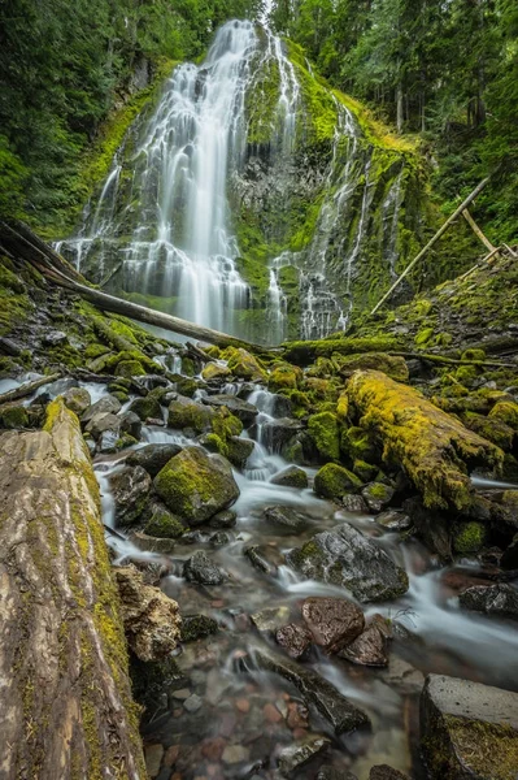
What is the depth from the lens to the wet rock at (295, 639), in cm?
259.0
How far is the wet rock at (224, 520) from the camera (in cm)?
406.6
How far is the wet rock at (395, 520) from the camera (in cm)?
410.5
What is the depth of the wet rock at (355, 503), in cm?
455.1
